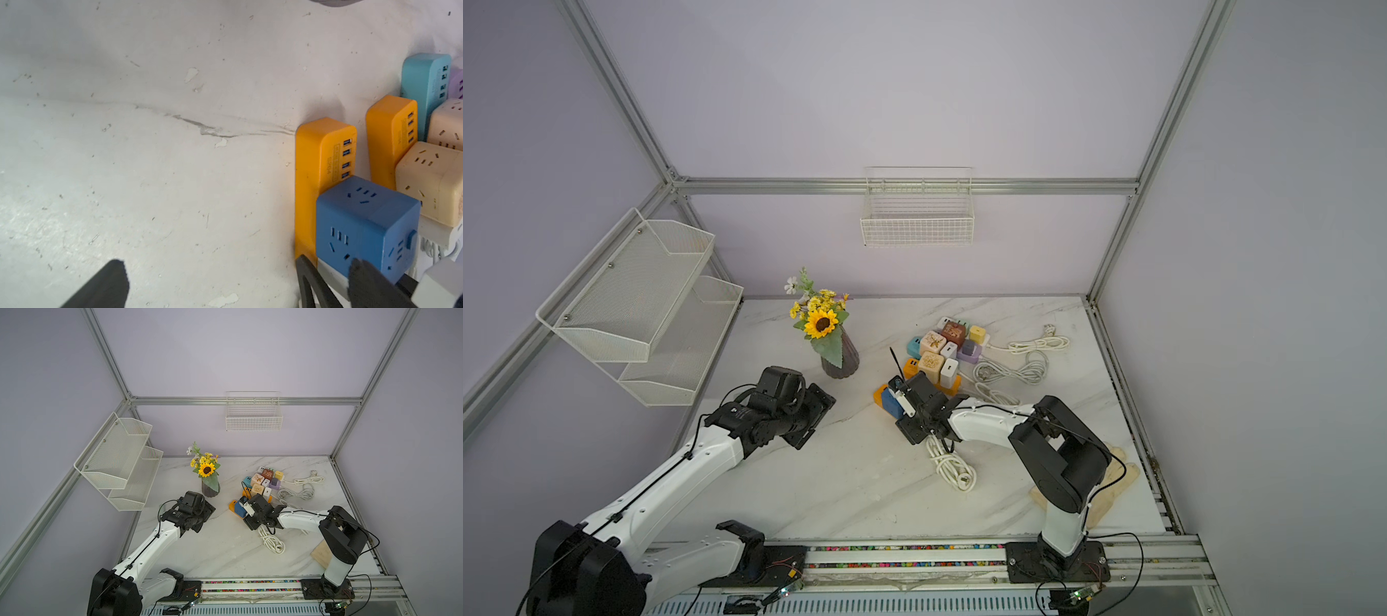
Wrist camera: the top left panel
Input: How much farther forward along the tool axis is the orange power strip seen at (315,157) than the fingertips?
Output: 13.4cm.
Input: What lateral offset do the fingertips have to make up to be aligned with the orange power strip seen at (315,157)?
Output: Right: 6.3cm.
